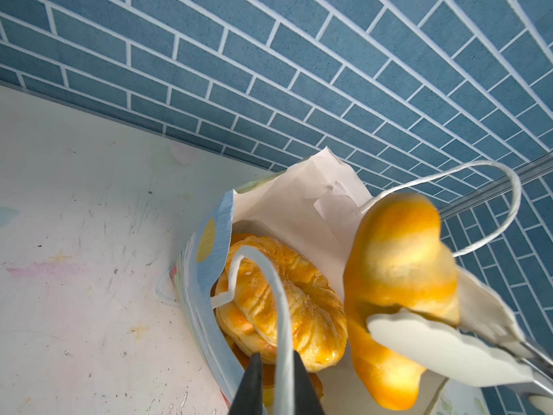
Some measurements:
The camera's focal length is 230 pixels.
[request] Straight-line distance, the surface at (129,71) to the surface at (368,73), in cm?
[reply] About 40.0 cm
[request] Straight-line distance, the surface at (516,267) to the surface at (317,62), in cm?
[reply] About 75.1 cm
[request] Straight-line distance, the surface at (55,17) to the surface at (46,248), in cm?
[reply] About 29.6 cm
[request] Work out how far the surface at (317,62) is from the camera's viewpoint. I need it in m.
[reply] About 0.401 m
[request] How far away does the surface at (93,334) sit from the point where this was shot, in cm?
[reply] About 28.0 cm
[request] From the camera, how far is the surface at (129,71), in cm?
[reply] About 39.8 cm
